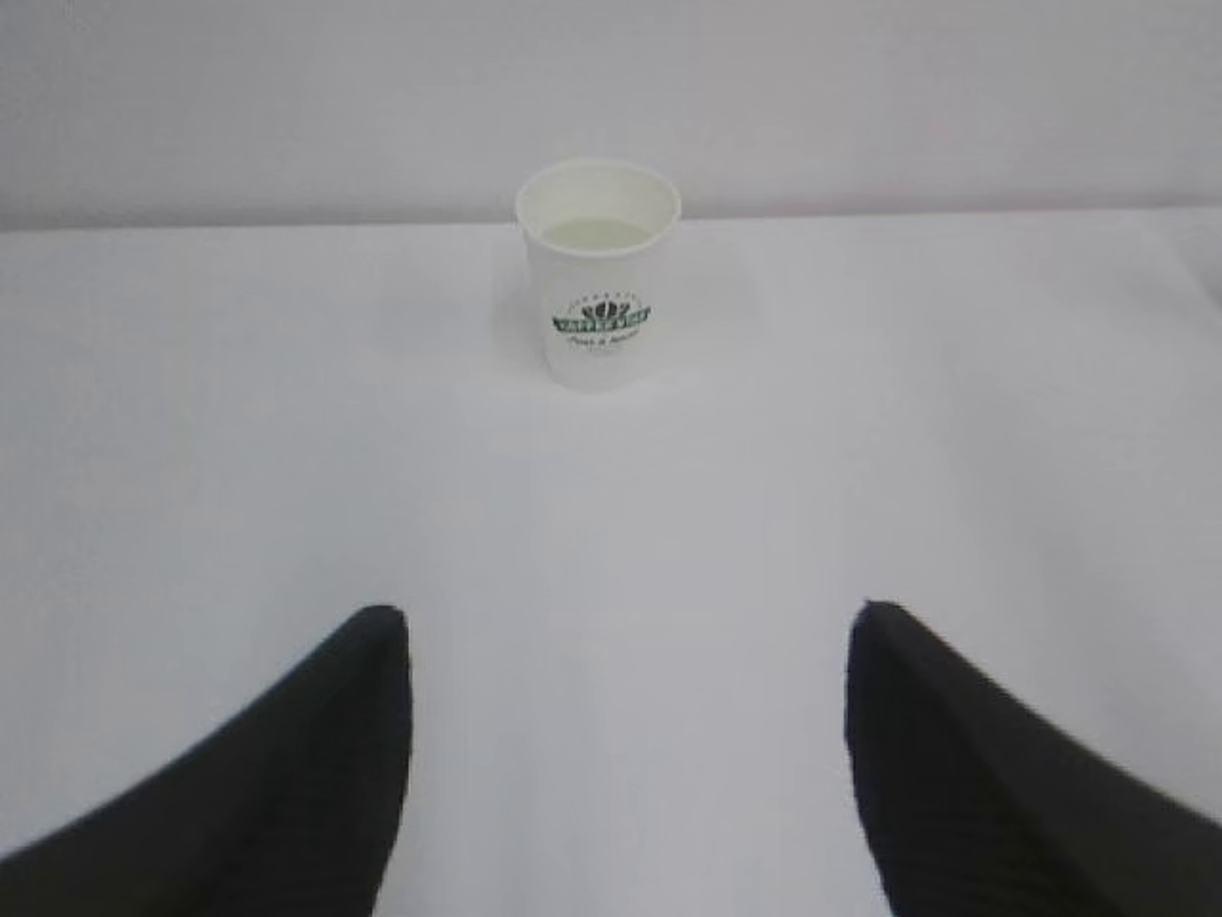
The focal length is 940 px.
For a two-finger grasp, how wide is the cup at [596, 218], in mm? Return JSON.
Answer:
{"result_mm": 70}
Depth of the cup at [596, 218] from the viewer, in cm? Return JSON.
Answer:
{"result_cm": 53.8}
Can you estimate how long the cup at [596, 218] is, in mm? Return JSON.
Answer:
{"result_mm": 130}
